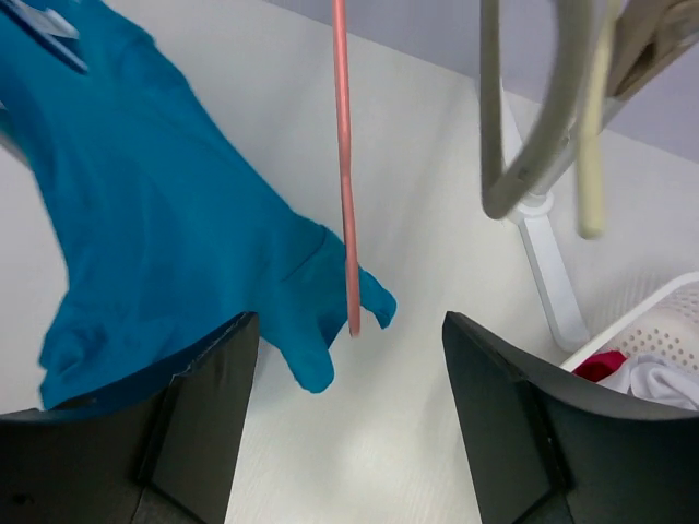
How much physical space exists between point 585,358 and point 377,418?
210 millimetres

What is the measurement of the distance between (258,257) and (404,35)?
0.497 meters

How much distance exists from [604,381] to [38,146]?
528mm

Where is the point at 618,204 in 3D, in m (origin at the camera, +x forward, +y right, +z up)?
(0.540, 0.337, 0.079)

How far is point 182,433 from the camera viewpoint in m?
0.085

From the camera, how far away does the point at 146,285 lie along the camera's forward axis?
376 millimetres

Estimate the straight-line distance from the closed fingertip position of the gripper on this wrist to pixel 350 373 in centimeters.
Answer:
32.4

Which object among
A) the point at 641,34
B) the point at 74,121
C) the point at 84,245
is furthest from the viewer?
the point at 84,245

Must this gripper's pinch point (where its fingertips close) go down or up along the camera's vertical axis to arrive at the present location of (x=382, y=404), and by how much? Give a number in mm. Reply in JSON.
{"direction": "down", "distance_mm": 126}

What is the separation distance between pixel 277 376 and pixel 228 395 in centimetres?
35.3

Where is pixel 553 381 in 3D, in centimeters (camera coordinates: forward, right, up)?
(8.5, 4.0, -2.3)

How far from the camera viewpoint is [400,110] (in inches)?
22.46

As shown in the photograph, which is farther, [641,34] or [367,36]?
[367,36]

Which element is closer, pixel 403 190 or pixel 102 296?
pixel 102 296

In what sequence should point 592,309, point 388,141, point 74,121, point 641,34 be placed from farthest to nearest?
point 388,141 → point 592,309 → point 74,121 → point 641,34

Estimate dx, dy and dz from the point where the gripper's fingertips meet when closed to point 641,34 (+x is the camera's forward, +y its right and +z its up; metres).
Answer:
(0.003, 0.105, 0.103)

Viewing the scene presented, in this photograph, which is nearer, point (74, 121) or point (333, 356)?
point (74, 121)

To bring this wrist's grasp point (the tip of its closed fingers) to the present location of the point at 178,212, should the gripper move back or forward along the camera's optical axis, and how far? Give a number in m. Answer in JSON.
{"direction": "forward", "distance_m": 0.095}

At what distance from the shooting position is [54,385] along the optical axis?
0.400m

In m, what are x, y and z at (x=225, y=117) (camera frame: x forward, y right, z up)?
(0.555, -0.167, 0.195)

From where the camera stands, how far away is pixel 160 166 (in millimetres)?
223

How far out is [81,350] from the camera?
1.327ft

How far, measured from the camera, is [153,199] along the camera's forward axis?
0.263 metres

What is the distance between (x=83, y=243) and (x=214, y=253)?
10.08 inches

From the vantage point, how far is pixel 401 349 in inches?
18.46

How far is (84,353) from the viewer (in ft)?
1.331

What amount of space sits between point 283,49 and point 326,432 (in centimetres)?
50.5
